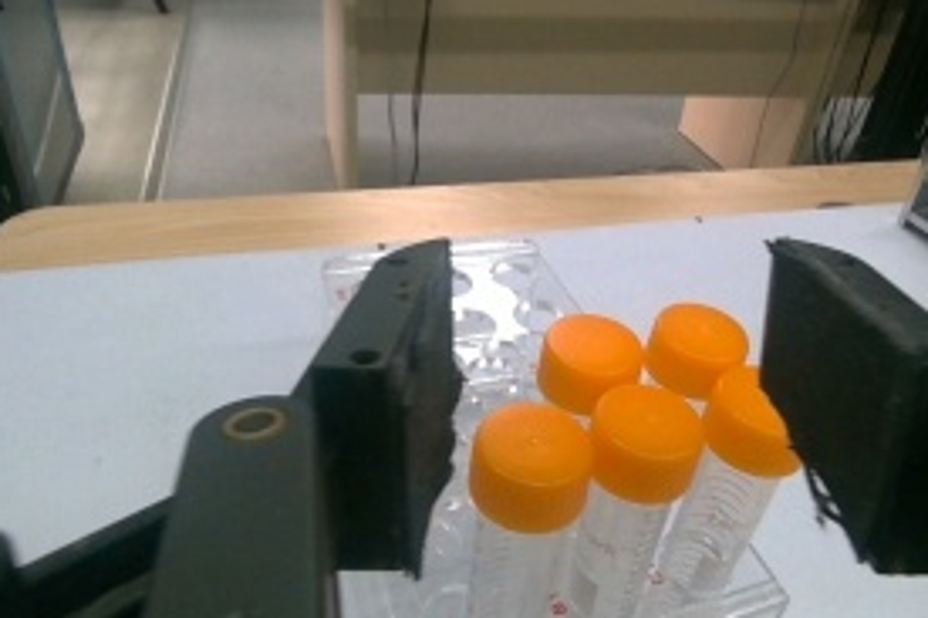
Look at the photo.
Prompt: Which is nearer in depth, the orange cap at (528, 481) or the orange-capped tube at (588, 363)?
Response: The orange cap is closer.

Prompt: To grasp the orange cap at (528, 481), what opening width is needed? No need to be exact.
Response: Just about 2 centimetres.

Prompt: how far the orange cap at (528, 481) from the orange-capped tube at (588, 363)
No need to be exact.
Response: Roughly 3 centimetres in a straight line.

